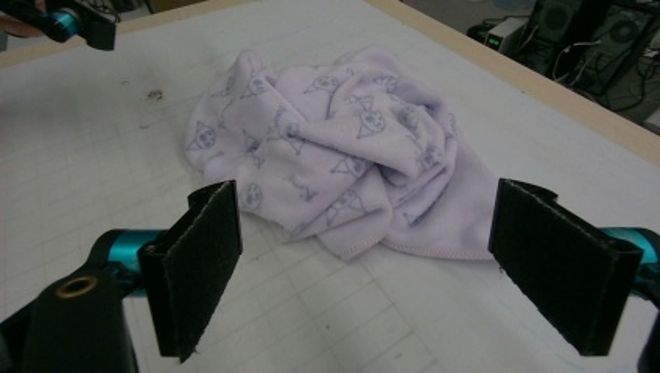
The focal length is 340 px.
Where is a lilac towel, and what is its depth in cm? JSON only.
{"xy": [330, 137], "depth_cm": 22.6}
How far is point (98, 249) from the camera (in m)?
0.071
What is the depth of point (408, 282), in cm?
22.2
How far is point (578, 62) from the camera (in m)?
1.402
